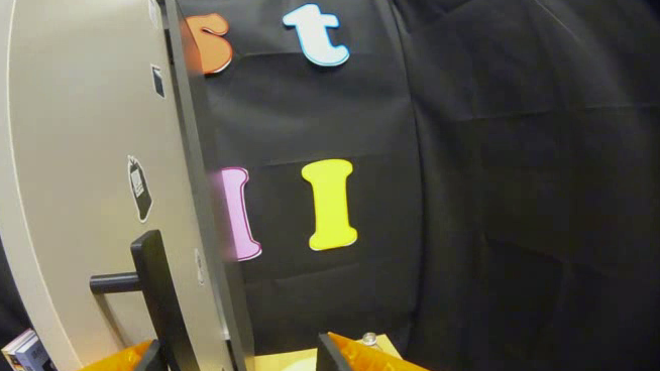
How far away does the booth wall at x=492, y=180 sit from the point where this was shot? Roughly is fine.
34 inches
is the spot at pixel x=327, y=290 closer than 18 inches to the camera
No
Range to the spot at pixel x=316, y=53? Roughly is fine.
38 inches
What distance separates the booth wall at x=492, y=180 from the spot at pixel x=477, y=57? Roughly is fine.
15 inches
Please determine how far apart the spot at pixel x=340, y=147 and the spot at pixel x=327, y=290 are. Roughly is fine.
20 inches
So how far away from us is the spot at pixel x=488, y=331 in this picture? Roughly is fine.
33 inches
depth of the spot at pixel x=340, y=147
Roughly is fine.
40 inches
